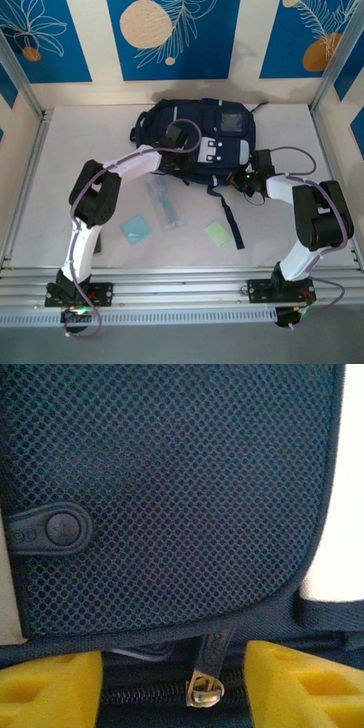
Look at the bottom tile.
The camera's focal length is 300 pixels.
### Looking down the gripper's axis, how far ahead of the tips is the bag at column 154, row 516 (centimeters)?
Roughly 0.6cm.

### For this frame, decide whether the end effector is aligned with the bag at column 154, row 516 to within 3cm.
No.

